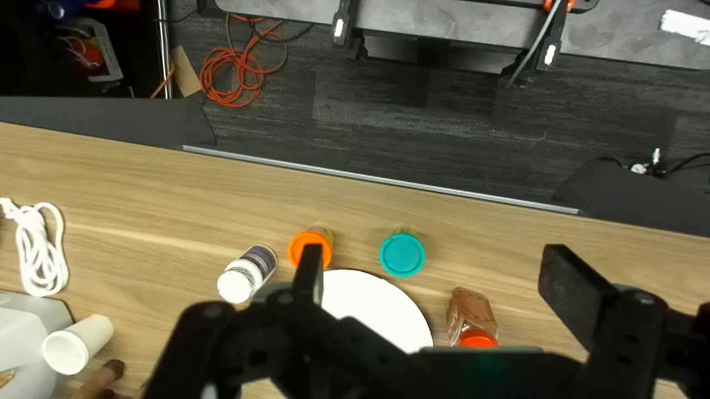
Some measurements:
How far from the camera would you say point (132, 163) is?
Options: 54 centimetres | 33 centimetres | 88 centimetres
54 centimetres

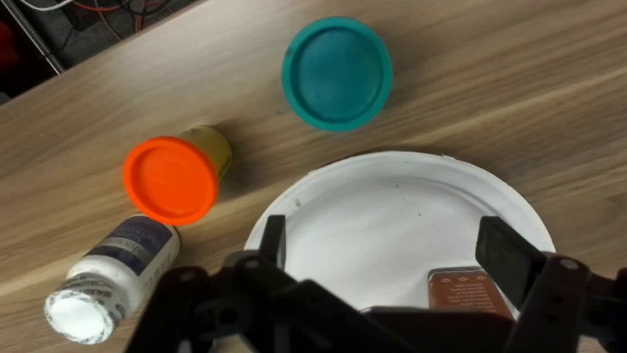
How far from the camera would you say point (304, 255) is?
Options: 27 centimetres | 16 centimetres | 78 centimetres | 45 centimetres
27 centimetres

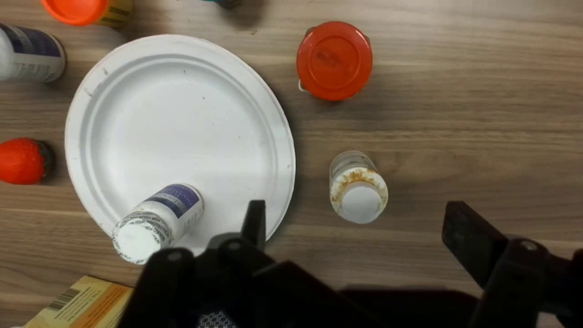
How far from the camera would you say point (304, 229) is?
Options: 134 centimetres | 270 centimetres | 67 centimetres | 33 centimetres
33 centimetres

